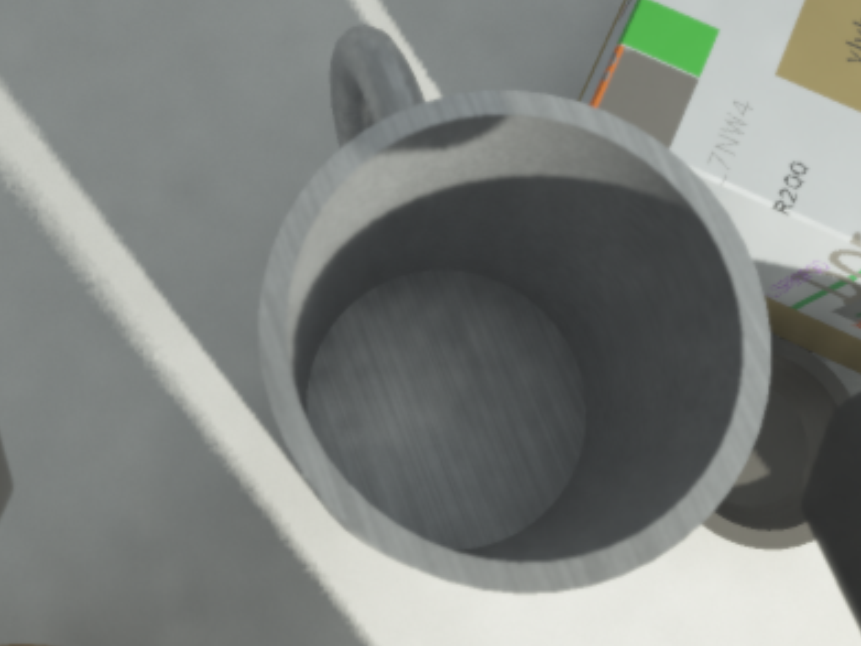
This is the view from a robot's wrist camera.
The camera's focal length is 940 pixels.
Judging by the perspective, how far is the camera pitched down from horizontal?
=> 75 deg.
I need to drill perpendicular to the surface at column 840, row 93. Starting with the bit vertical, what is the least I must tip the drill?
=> 0 deg.
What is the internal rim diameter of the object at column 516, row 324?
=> 7.0 centimeters.
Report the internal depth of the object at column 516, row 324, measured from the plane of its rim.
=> 8.4 centimeters.
